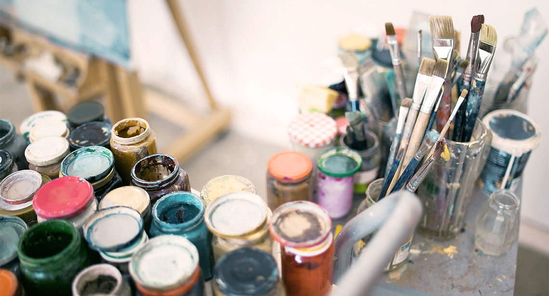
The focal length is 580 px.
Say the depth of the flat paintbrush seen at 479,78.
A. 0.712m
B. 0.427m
A
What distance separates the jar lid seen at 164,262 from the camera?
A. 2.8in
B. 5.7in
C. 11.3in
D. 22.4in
D
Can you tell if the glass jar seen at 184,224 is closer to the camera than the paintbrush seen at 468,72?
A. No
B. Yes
B
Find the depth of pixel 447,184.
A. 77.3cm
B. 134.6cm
A
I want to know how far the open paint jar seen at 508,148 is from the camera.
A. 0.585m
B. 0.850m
B
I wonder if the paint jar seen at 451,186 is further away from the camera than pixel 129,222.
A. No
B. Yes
B
